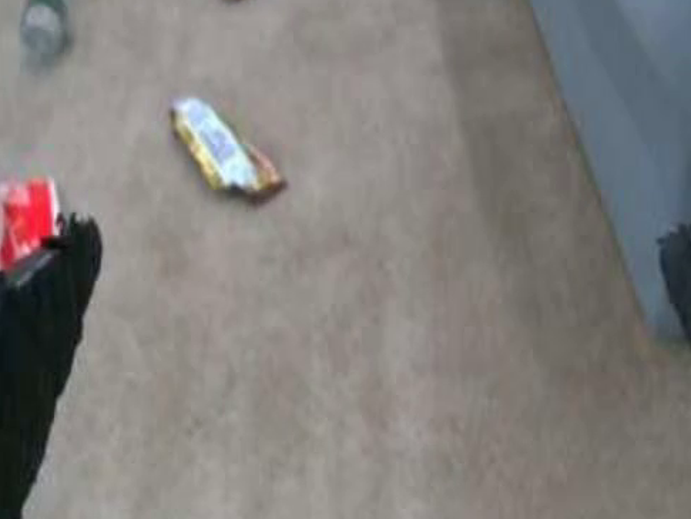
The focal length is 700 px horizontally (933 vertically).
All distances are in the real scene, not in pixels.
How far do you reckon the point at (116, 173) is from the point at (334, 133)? 26.7 cm
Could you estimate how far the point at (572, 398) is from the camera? 57.3 cm
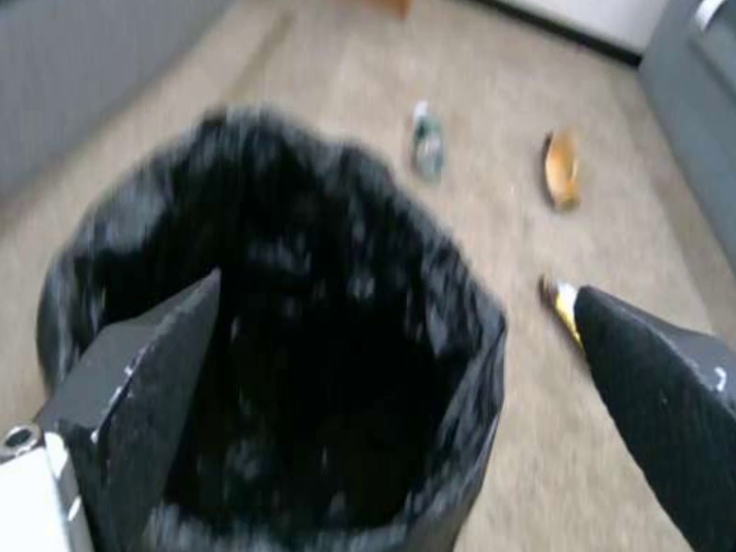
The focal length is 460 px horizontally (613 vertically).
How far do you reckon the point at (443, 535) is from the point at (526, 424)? 43.7 cm
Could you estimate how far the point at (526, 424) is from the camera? 62.2 cm
